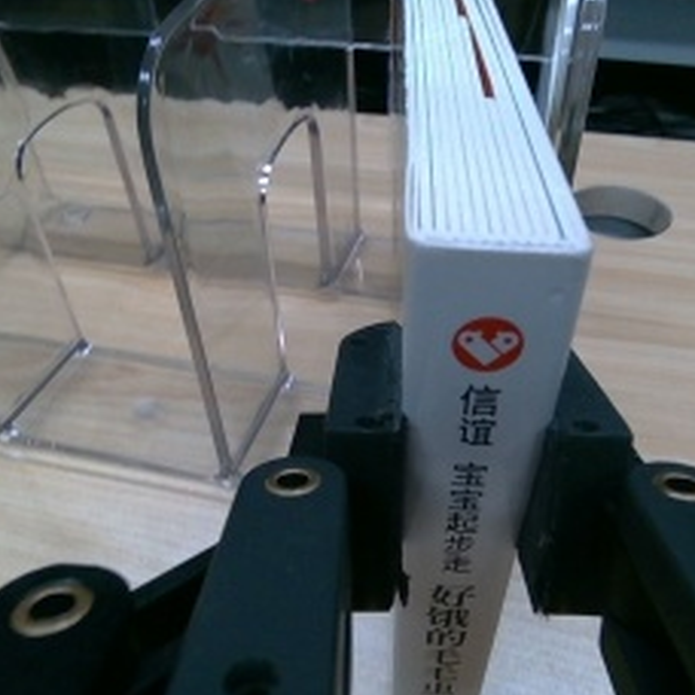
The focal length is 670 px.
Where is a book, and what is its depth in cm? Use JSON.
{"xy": [483, 300], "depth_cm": 6.5}
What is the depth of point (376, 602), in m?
0.084
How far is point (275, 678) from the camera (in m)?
0.049
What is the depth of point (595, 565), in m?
0.079
